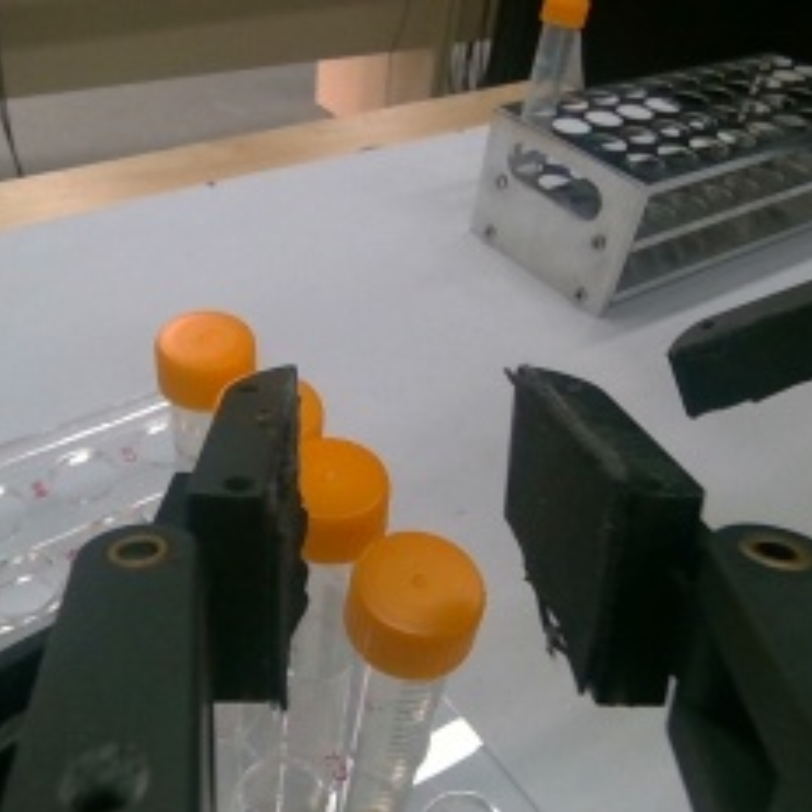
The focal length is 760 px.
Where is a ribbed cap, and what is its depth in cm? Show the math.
Location: (414, 603)
Edge pixels: (400, 677), (428, 537)
Size in pixels = √((428 − 400)² + (677 − 537)²) = 143 px
Physical size ≈ 2.2 cm
Depth = focal length × physical size ÷ size in pixels = 760 × 2.2 ÷ 143 = 11.7 cm
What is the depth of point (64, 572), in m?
0.176
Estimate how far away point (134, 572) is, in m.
0.071
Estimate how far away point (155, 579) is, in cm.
7.0
